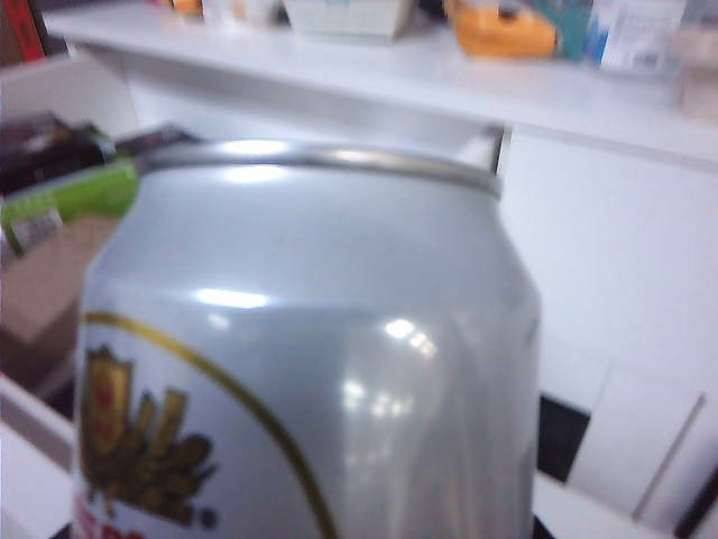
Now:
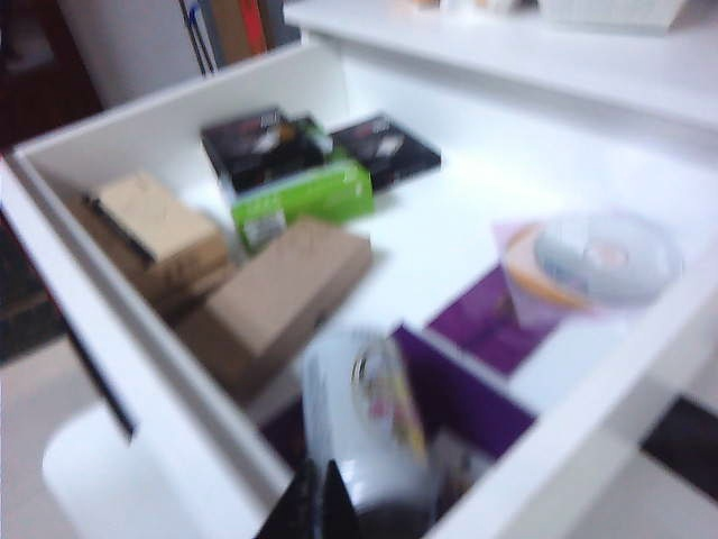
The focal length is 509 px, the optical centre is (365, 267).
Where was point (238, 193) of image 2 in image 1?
[6, 195]
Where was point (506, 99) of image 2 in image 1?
[273, 97]
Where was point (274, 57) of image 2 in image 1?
[44, 66]
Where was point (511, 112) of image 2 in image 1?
[279, 109]
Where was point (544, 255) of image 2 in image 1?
hidden
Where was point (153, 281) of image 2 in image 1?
out of view
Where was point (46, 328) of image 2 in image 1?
out of view
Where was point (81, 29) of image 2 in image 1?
out of view
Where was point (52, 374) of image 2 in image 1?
out of view
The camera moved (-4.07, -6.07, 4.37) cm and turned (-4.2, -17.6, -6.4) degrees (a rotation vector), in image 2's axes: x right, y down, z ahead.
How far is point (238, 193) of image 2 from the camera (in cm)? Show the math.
In image 1: (6, 195)
Lens distortion: small
Without the rotation = (6, 195) rotated by (4.2, 17.6, 6.4) degrees = (210, 143)
Disparity in y = 143 - 193 = -50 px
Pixels from centre = 143 - 267 = -124 px
Depth = (focal length * move down - pixels from centre * move ahead) / disparity = (509 * (-6.07) - (-124) * 4.37) / (-50) = (-3089.63 - (-541.88)) / (-50) = -2547.75 / (-50) = 51.0 cm
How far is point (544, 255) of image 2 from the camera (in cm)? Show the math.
In image 1: hidden, so can't triangulate
Depth by eye ~ 46.6 cm
